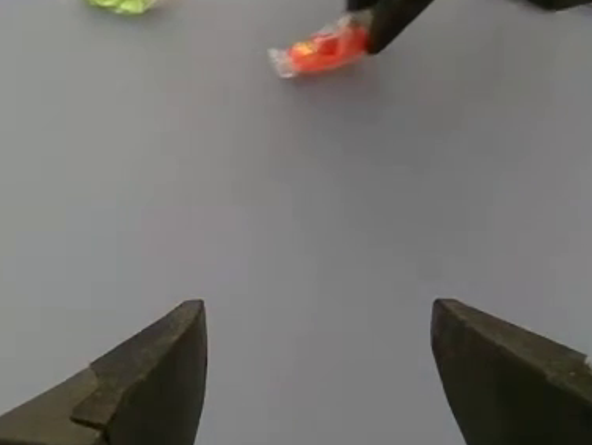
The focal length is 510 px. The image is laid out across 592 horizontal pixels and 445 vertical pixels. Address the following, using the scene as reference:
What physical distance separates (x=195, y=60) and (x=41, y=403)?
26.9cm

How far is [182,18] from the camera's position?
0.33 metres

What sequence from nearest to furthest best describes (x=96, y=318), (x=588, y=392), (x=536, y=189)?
(x=588, y=392) → (x=96, y=318) → (x=536, y=189)

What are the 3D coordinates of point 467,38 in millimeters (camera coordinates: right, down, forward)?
(104, -112, 319)

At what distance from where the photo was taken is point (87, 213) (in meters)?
0.23

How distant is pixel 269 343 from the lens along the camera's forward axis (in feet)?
0.64

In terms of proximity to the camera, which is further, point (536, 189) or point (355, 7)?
point (355, 7)

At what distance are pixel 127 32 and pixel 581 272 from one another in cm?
28.4

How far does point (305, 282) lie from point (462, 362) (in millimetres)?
125

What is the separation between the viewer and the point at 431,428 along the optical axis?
0.588ft

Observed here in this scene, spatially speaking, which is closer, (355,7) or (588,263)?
(588,263)

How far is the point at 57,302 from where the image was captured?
0.669 ft

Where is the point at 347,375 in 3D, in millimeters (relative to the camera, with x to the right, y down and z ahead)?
(19, 57, 190)

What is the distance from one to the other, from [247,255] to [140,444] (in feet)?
0.50

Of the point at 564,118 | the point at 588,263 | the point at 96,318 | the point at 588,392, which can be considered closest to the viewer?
the point at 588,392

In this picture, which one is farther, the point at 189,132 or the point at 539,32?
the point at 539,32

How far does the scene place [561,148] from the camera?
264 millimetres

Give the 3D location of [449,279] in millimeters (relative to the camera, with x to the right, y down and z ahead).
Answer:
(64, 24, 217)

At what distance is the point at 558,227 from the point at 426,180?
62 mm

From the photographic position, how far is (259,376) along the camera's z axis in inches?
7.41

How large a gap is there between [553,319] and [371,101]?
0.14m

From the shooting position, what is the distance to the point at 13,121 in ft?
0.88

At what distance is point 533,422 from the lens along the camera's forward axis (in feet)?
0.23
